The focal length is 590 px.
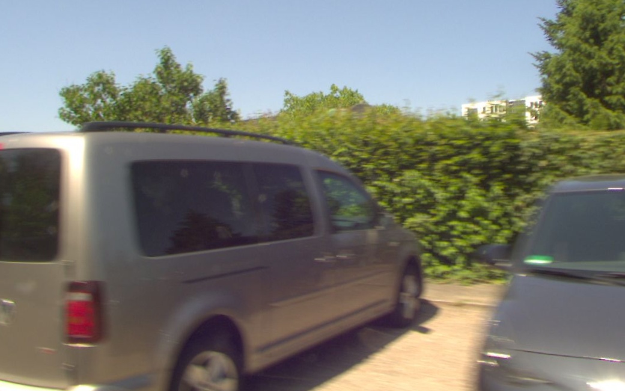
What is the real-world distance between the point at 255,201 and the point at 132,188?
1.02 meters

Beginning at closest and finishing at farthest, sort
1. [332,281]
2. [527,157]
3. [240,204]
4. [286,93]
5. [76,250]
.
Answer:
[76,250]
[240,204]
[332,281]
[527,157]
[286,93]

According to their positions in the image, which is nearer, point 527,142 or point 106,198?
point 106,198

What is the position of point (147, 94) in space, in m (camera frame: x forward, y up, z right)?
(13.99, 2.29, -3.90)

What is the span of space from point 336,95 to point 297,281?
34.6 m

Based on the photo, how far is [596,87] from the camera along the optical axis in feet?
76.3

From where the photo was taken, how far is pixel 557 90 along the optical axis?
23.5 meters

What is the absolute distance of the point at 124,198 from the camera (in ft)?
10.3

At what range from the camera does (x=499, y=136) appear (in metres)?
8.30

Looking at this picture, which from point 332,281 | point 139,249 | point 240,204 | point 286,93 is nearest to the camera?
point 139,249

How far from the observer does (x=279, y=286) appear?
408 cm

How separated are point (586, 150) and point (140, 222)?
6465mm

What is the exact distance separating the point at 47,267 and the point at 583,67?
23.8m

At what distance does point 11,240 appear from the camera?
124 inches

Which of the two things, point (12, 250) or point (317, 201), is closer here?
point (12, 250)

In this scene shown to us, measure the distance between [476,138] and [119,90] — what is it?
1030 cm

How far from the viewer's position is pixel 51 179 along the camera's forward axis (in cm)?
304

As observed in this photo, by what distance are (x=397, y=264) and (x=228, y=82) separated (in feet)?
33.1

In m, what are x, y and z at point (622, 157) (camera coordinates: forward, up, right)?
(7.62, 0.47, 4.04)

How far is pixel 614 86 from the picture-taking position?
2248 centimetres

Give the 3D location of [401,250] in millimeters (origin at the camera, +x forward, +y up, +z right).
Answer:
(5874, -527, 885)

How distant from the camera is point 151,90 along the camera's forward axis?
549 inches

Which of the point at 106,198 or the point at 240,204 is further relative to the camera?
the point at 240,204
